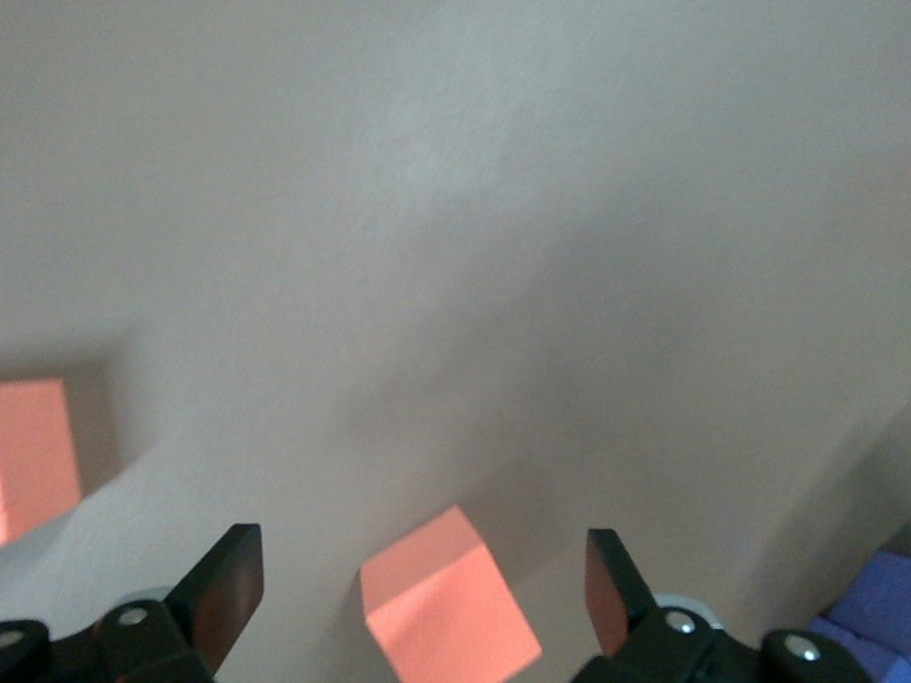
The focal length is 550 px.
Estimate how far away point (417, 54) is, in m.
0.303
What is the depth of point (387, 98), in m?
0.299
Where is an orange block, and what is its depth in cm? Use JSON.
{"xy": [449, 595], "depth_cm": 23.9}
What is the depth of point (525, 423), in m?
0.313
